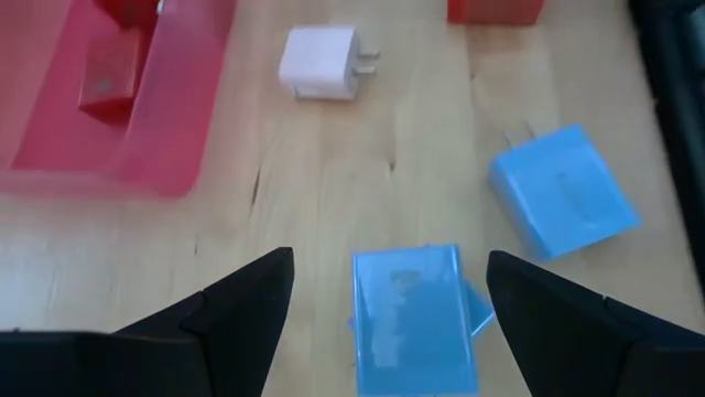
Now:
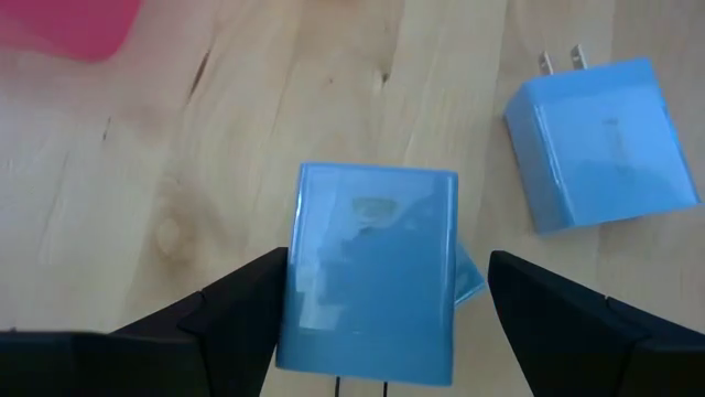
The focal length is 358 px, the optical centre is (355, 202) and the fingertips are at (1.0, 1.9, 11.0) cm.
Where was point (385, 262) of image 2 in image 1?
[418, 312]
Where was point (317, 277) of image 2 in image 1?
[376, 331]
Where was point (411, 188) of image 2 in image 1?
[428, 261]
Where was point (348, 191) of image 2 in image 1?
[385, 267]
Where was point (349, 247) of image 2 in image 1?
[393, 308]
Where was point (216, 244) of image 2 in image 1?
[293, 319]
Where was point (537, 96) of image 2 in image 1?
[505, 167]
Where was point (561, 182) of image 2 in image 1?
[535, 226]
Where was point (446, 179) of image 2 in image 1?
[450, 251]
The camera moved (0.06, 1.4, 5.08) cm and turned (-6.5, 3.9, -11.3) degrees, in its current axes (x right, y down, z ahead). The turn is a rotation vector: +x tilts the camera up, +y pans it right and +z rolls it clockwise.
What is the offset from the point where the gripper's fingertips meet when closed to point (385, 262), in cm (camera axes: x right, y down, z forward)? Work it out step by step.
Same point in image 1: (418, 312)
Lens distortion: small, but the shift is too small to rely on once the turn is undone
Estimated depth ≈ 9.2 cm
Right of the camera = (x - centre x) · depth / focal length = (385 - 355) · 9.2 / 358 = 0.8 cm
Down from the camera = (y - centre y) · depth / focal length = (262 - 202) · 9.2 / 358 = 1.5 cm
Offset = (right, down, depth) - fingertips = (0.8, 1.5, 9.2) - (1.0, 1.9, 11.0) = (-0.2, -0.4, -1.8) cm
Would closing now pinch that exact spot? yes
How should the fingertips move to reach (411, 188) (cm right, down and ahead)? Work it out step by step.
Same point in image 1: (428, 261)
Lens distortion: small
Without the rotation = (428, 261) rotated by (6.5, -3.9, 11.3) degrees = (394, 230)
Shift in y = 230 - 188 = 42 px
Pixels from centre = 230 - 202 = 28 px
Depth = (focal length · move down - pixels from centre · move ahead) / shift = (358 · 1.4 - 28 · 5.08) / 42 = (501.2 - 142.24) / 42 = 358.96 / 42 = 8.5 cm
Right of the camera = (x - centre x) · depth / focal length = (411 - 355) · 8.5 / 358 = 1.3 cm
Down from the camera = (y - centre y) · depth / focal length = (188 - 202) · 8.5 / 358 = -0.3 cm
Offset = (right, down, depth) - fingertips = (1.3, -0.3, 8.5) - (1.0, 1.9, 11.0) = (0.3, -2.2, -2.5) cm
Would closing now pinch that exact spot? no
